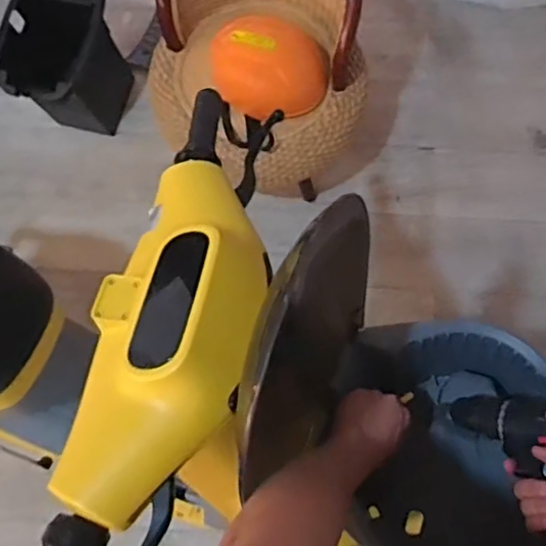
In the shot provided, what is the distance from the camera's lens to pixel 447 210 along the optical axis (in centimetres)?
168.4

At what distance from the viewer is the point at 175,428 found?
59.2 cm

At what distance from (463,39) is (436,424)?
1.28 m

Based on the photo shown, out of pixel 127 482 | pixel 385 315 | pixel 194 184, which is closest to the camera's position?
pixel 127 482

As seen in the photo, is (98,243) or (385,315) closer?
(385,315)

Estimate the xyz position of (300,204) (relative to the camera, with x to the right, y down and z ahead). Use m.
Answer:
(0.074, -0.179, 1.642)

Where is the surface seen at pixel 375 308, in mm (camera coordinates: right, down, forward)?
(250, 86, 1534)

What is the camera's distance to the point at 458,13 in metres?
1.72

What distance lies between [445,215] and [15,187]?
118.5 cm

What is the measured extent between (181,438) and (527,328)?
4.245 ft

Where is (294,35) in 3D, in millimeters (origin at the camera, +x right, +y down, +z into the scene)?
(45, -498, 1298)

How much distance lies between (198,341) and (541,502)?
0.36 m

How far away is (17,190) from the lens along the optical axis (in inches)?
71.22

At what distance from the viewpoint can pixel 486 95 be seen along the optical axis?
1745 millimetres

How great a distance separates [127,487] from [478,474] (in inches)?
18.30

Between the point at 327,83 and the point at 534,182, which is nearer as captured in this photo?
the point at 327,83

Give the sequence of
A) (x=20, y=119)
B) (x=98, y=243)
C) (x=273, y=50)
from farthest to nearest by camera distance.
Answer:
(x=20, y=119) → (x=98, y=243) → (x=273, y=50)

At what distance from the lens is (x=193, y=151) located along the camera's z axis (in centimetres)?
77.1

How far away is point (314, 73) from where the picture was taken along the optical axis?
1368mm

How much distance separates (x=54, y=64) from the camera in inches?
63.36

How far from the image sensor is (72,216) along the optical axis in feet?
5.73

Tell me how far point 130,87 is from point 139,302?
130.6 centimetres

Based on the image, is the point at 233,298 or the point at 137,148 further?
the point at 137,148
